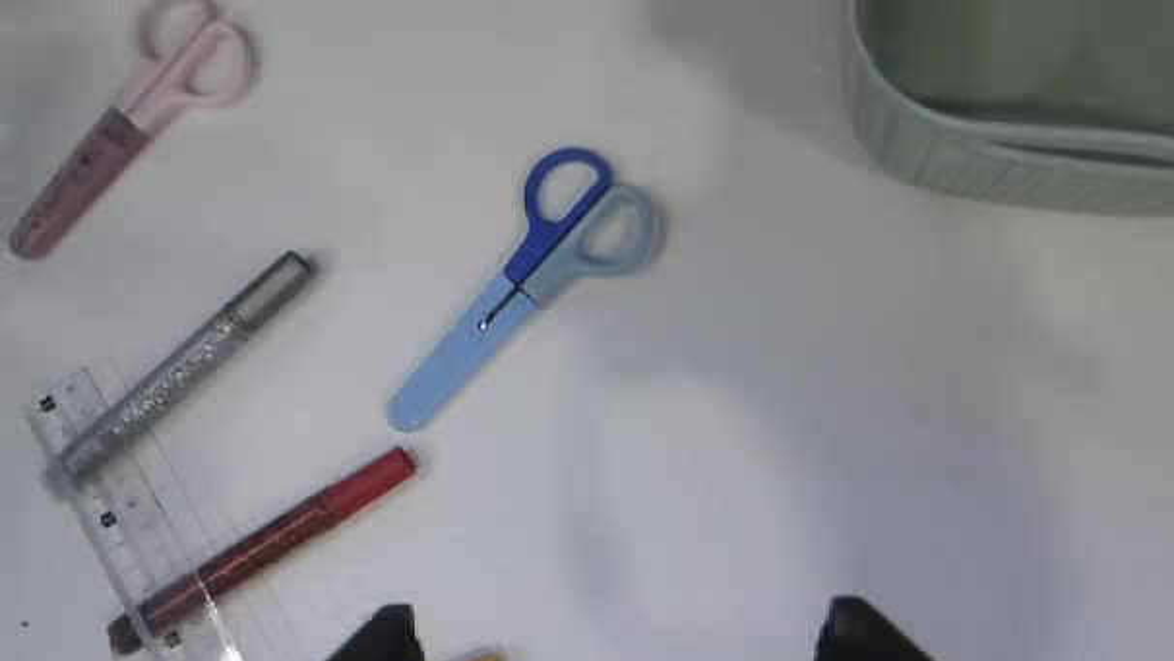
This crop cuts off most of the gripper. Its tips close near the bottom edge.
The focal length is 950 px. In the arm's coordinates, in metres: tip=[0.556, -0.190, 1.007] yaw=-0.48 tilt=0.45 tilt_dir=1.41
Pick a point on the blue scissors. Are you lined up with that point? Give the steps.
Blue scissors: pixel (525, 282)
Where the gripper would land: (693, 501)
Error right in the picture ≈ -0.060 m
Error up in the picture ≈ 0.079 m
Picture right, in the arm's axes = (cos(yaw), sin(yaw)) = (cos(-0.48), sin(-0.48)) = (0.887, -0.462)
Picture up, in the arm's axes = (-sin(yaw), cos(yaw)) = (0.462, 0.887)
Move = error right × picture right + error up × picture up = -0.060 × (0.887, -0.462) + 0.079 × (0.462, 0.887) = (-0.017, 0.098) m
Goal = tip + move = (0.556, -0.190) + (-0.017, 0.098) = (0.539, -0.092) m
Length of the move = √((-0.017)² + 0.098²) = 0.099 m
Lined up (within 0.02 m)? 0.099 ≥ 0.02, so no
